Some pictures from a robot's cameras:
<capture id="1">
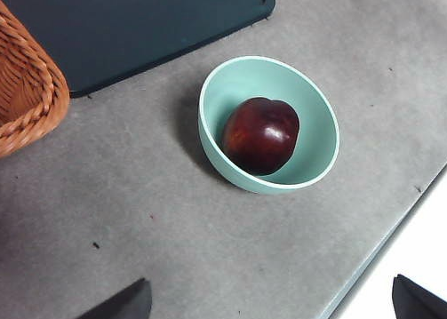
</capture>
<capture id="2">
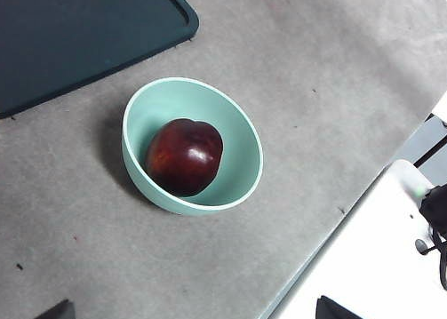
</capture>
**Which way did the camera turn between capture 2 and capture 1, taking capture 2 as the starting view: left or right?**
left

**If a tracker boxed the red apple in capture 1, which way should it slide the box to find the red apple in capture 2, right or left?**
left

